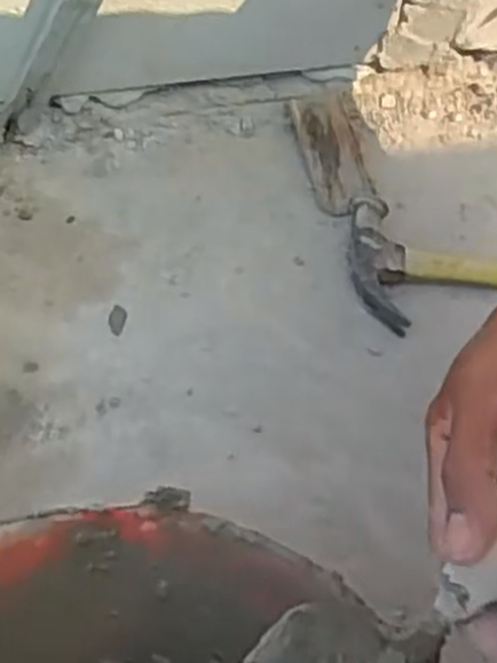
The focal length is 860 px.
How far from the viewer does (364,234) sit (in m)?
0.69

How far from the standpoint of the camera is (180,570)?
0.52 metres

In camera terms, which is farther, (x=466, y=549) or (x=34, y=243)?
(x=34, y=243)

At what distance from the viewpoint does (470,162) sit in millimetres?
752

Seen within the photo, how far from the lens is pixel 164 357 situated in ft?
2.21

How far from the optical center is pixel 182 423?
652mm

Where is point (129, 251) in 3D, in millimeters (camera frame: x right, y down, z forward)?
(-98, -67, 711)

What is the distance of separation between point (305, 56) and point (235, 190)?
0.13m

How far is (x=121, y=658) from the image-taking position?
0.53 m

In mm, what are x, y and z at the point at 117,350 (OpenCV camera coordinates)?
(-101, 12, 672)

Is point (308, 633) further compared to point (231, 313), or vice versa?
point (231, 313)

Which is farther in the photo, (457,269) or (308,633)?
(457,269)

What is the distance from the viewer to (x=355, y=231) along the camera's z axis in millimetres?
695

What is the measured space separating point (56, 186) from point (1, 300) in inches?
4.55

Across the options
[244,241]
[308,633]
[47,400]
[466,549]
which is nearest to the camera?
[466,549]

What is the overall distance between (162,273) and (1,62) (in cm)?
22.1

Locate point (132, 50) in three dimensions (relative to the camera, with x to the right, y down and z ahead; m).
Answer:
(-0.097, -0.234, 0.691)

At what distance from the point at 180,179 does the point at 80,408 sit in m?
0.22

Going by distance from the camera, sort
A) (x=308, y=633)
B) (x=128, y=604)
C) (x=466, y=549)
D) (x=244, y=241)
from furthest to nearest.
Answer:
(x=244, y=241)
(x=128, y=604)
(x=308, y=633)
(x=466, y=549)

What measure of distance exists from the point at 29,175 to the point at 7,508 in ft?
0.92

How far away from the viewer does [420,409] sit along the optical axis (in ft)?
2.15

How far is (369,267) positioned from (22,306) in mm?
275

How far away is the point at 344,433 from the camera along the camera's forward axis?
0.65 m
